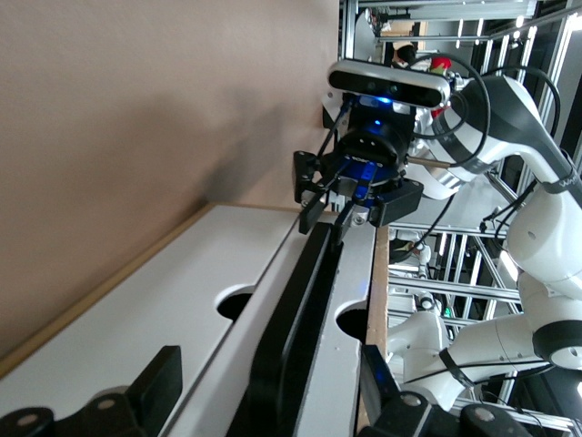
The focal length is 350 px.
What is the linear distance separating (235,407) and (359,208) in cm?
21.9

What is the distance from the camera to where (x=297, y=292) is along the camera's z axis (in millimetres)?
201

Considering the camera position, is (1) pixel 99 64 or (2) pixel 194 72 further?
(2) pixel 194 72

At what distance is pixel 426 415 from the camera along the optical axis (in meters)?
0.101

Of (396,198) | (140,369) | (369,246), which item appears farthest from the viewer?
(396,198)

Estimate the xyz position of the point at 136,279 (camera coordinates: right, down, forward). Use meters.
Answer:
(-0.129, 0.046, 0.287)

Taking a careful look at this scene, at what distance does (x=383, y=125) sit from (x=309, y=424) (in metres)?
0.284

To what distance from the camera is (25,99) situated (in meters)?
0.199

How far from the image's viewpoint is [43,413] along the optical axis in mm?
102

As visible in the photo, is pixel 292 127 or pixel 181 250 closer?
pixel 181 250

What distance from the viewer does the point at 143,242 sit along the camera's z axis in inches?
12.35

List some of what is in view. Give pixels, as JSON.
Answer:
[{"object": "black wire handle", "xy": [300, 309]}]

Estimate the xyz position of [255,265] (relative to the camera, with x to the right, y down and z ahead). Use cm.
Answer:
(-3.3, 3.6, 29.8)

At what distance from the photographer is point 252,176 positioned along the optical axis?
0.559 meters

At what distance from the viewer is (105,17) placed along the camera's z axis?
0.248 m

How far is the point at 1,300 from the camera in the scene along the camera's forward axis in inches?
7.73

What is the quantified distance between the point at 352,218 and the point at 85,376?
24.5cm

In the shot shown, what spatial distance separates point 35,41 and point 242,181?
33.3 cm
